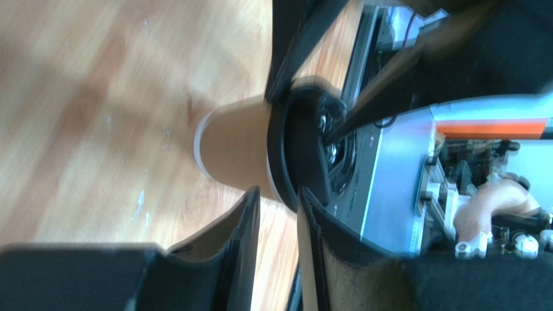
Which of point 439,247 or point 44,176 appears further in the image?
point 439,247

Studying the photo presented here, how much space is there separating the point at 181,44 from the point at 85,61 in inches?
2.66

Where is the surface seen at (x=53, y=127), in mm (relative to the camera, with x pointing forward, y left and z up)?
(154, 120, 15)

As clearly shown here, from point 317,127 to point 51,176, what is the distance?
5.73 inches

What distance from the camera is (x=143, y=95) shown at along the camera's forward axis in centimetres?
19.1

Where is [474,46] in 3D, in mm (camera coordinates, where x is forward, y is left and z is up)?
(69, -48, 27)

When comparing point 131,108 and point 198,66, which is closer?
point 131,108

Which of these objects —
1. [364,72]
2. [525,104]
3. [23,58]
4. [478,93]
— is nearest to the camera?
[478,93]

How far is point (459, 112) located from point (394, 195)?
0.394 metres

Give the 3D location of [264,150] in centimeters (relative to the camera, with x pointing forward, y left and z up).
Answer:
(15.8, 0.6, 0.2)

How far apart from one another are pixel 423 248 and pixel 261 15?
87.8cm

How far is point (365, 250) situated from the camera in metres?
0.071

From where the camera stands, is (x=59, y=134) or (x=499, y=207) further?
(x=499, y=207)

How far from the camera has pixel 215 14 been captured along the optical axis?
233 millimetres

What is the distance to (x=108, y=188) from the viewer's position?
0.578ft

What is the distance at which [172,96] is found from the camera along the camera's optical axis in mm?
207

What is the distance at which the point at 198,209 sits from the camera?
0.228 meters

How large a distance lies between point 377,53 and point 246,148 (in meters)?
0.396

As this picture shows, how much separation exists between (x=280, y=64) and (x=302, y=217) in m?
0.073

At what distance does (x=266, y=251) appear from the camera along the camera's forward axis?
294 mm

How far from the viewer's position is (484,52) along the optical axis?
6.9cm

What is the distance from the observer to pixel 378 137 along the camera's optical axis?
511mm

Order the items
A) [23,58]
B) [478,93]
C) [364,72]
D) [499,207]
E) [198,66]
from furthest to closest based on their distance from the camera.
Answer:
[499,207], [364,72], [198,66], [23,58], [478,93]
